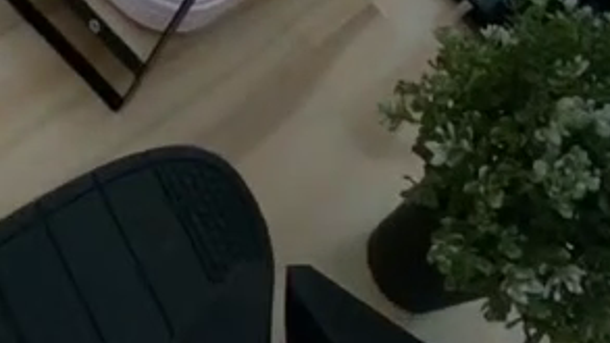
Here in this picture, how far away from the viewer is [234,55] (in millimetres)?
469

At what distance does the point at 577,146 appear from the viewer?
300 mm

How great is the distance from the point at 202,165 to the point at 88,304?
0.081m

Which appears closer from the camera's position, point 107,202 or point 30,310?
point 30,310

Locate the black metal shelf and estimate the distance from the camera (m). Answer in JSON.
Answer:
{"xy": [92, 50], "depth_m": 0.371}

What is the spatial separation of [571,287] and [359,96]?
0.860 ft

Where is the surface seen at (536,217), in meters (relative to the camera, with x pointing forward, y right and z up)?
(0.310, 0.100, -0.020)

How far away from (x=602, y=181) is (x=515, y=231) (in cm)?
4.2

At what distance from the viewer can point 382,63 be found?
56.6cm

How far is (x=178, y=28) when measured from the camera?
338 millimetres

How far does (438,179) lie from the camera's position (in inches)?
13.00

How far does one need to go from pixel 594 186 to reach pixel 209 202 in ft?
0.523

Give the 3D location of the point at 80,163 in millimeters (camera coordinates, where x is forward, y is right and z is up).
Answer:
(355, -123, 5)

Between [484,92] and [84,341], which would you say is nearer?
[84,341]

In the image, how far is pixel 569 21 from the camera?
1.098ft

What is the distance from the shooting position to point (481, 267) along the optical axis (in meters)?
0.318

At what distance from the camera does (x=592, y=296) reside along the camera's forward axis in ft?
1.014

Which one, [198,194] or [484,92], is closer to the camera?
[198,194]
